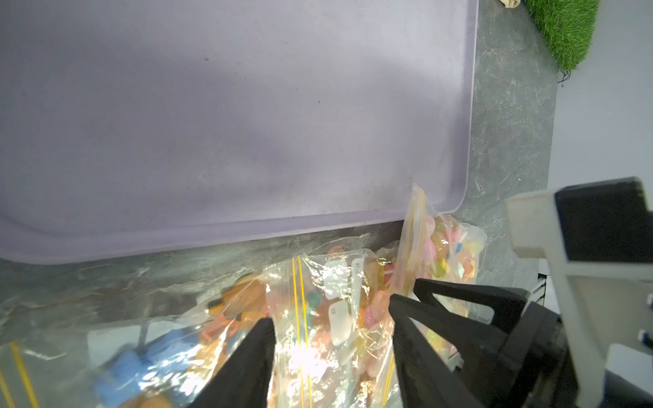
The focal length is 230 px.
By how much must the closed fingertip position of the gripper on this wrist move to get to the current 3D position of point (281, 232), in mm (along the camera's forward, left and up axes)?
(65, 33, 30)

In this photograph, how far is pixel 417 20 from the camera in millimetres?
228

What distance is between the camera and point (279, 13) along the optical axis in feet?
0.498

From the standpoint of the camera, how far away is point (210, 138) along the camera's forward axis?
0.136m

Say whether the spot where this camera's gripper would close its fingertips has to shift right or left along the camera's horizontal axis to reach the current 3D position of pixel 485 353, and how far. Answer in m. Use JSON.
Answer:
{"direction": "right", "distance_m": 0.074}

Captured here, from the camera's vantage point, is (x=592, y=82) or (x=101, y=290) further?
(x=592, y=82)

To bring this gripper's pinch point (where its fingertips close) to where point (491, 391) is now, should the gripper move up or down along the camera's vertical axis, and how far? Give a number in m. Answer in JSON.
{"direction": "down", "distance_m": 0.034}

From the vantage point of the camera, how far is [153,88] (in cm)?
11.9

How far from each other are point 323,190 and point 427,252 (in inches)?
5.12

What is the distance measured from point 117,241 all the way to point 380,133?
0.197 meters

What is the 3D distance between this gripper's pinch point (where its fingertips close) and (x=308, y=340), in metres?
0.071

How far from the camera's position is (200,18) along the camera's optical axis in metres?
0.128

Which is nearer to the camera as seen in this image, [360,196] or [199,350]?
[199,350]

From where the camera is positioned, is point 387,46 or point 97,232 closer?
point 97,232

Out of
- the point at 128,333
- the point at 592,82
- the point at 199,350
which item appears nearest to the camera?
the point at 128,333

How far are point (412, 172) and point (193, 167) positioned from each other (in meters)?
0.200

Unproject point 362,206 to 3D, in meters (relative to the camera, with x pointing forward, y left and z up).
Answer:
(0.207, -0.030, -0.005)

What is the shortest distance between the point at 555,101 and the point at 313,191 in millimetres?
679

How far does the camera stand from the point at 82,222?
10.8cm

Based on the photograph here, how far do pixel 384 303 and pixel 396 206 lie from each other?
87mm

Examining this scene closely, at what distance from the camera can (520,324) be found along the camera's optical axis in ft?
0.407

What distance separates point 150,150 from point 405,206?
21.3cm

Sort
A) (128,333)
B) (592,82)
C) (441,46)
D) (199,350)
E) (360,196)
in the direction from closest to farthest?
1. (128,333)
2. (199,350)
3. (360,196)
4. (441,46)
5. (592,82)

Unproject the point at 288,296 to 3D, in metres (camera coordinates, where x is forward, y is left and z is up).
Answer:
(0.149, 0.026, -0.058)

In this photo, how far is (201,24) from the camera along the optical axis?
129 millimetres

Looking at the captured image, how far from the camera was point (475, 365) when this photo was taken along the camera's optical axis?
112 millimetres

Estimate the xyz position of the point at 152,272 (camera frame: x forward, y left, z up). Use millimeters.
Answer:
(128, 98, -37)
